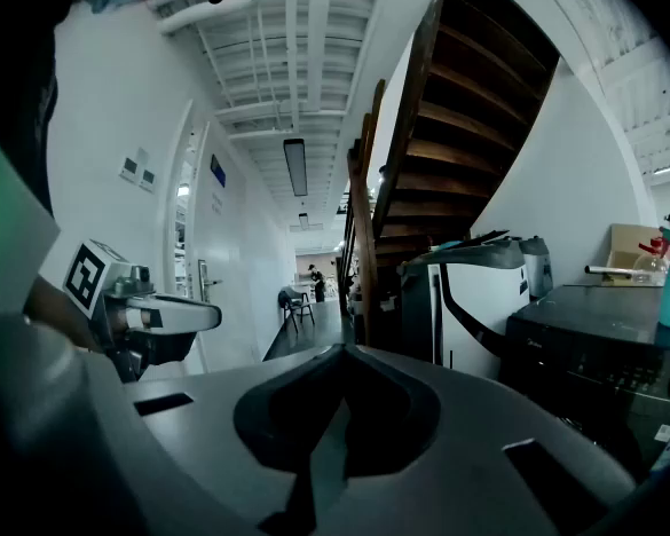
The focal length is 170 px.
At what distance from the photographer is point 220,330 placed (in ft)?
3.44

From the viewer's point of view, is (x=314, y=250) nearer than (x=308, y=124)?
No

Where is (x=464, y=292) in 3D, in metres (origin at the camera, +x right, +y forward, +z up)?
(0.573, 0.654, -0.116)

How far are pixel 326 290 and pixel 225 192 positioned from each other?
10.095 feet

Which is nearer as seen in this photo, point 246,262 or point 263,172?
point 246,262

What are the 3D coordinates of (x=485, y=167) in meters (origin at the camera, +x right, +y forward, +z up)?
(1.356, 1.102, 0.897)

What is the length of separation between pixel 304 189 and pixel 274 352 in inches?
94.85

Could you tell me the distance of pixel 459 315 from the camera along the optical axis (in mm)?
670

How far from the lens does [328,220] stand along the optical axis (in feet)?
13.16

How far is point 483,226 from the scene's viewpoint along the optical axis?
5.124 ft

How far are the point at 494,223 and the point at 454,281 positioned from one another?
147.3 centimetres

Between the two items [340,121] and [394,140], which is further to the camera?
[340,121]

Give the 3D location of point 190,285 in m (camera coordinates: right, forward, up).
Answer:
(-0.778, 0.785, -0.104)

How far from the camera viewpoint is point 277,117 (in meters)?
1.14

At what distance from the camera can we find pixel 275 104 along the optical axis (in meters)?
0.99

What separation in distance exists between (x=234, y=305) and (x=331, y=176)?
8.002 feet

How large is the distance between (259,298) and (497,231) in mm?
2265

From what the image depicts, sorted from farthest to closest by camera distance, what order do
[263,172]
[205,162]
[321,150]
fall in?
[263,172] > [321,150] > [205,162]

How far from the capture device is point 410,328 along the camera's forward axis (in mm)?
1009

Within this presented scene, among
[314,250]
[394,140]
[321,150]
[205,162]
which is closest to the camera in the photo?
[205,162]

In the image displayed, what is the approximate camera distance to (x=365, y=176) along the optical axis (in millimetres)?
1597

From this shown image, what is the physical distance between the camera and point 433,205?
1.51m

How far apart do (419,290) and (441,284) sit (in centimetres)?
16.1
